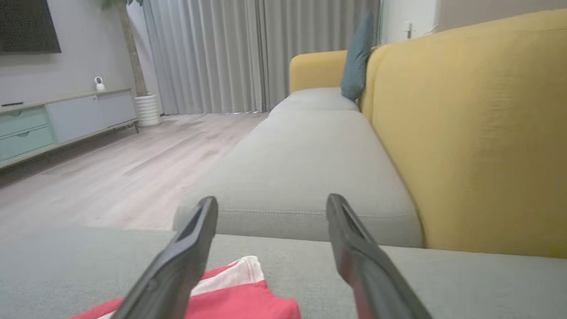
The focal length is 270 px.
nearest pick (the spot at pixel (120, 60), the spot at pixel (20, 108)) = the spot at pixel (20, 108)
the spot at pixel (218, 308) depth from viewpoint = 0.9 feet
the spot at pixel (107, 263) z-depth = 1.2 feet
